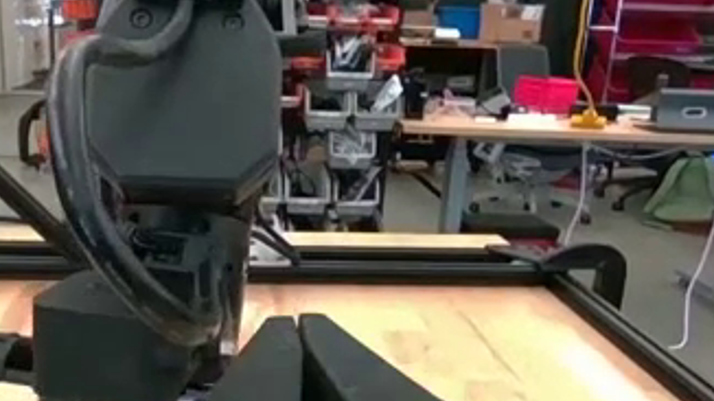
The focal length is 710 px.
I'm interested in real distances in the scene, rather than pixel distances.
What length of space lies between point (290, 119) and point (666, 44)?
8.616 feet

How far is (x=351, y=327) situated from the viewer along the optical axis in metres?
0.663

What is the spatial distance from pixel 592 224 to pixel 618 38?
1.011 metres

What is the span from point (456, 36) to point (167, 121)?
11.881ft

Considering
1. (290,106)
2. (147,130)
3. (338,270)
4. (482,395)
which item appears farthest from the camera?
(290,106)

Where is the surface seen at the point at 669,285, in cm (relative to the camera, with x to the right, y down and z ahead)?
(135.7, 38.6, 344.3)

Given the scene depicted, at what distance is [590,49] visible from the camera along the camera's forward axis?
4051 millimetres

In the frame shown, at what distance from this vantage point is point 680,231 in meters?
4.276

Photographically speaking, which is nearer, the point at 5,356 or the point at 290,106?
the point at 5,356

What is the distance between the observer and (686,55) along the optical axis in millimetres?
4096

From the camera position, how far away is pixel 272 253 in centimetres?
77.8

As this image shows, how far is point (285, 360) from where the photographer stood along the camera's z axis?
0.277ft

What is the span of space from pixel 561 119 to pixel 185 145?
8.412 ft

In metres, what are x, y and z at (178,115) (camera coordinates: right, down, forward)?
(-0.054, -0.026, 0.209)

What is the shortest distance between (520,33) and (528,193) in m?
0.815

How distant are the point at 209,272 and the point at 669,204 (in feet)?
13.797

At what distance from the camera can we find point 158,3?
0.216 meters

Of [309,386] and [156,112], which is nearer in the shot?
[309,386]

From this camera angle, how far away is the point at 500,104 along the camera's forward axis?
2.697m

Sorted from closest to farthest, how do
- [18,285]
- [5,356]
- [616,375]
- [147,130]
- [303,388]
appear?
[303,388] → [147,130] → [5,356] → [616,375] → [18,285]

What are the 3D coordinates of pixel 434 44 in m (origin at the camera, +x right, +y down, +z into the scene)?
(0.366, -0.781, 3.725)

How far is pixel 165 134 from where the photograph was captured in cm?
20.7

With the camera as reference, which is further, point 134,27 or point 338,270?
point 338,270
